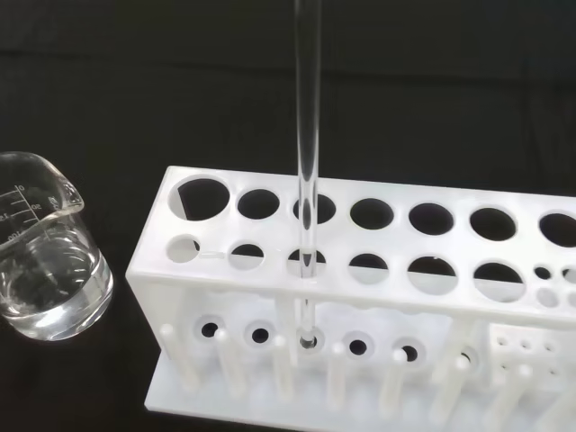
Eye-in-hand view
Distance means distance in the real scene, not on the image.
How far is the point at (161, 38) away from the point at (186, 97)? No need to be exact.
Approx. 9 centimetres

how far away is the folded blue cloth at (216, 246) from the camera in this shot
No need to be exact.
No folded blue cloth in this image

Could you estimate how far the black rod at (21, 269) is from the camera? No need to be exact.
Not found

